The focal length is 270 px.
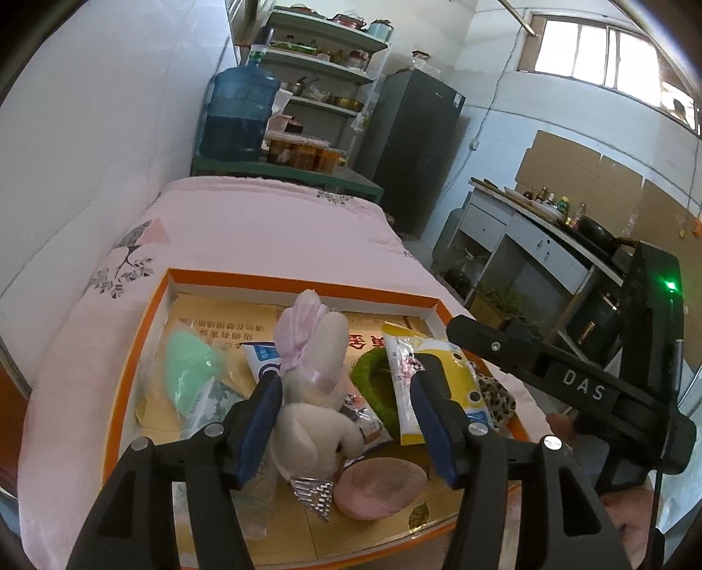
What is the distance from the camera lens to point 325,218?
51.9 cm

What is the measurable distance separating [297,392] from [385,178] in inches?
86.00

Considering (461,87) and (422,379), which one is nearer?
(422,379)

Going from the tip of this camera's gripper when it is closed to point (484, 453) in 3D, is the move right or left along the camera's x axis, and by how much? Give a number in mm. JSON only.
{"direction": "right", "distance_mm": 39}

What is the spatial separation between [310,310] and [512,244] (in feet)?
4.740

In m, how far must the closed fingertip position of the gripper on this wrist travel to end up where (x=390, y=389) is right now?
0.080

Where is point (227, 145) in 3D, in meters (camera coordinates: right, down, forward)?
(-0.470, -0.628, 0.839)

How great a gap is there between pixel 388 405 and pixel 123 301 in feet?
0.842

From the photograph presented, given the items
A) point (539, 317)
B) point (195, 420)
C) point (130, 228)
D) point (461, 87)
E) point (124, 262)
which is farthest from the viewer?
point (461, 87)

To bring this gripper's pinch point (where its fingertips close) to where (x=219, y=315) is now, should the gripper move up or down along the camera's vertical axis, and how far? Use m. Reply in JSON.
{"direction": "up", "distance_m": 0.026}

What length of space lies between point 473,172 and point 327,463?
2.410m

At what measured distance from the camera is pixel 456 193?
209.0 cm

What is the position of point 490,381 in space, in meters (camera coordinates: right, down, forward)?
(0.125, 0.066, 0.207)

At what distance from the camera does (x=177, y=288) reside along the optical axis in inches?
8.46

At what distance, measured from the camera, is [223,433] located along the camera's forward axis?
0.071 meters

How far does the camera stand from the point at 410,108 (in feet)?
5.363

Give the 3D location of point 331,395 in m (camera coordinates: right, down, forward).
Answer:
(-0.008, 0.043, 0.125)

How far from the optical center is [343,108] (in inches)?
66.06

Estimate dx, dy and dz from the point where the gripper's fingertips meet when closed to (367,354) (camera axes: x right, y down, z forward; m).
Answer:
(0.015, 0.005, 0.086)

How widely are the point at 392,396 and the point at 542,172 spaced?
1951 mm

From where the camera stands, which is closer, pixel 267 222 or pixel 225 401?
pixel 225 401

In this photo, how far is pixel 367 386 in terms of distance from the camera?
0.610ft

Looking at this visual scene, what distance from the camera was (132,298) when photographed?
200 millimetres

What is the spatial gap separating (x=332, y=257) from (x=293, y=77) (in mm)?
2110

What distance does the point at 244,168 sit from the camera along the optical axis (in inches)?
34.07

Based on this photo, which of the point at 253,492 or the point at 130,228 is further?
the point at 130,228

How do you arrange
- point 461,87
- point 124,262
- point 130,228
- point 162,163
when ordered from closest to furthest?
point 124,262
point 130,228
point 162,163
point 461,87
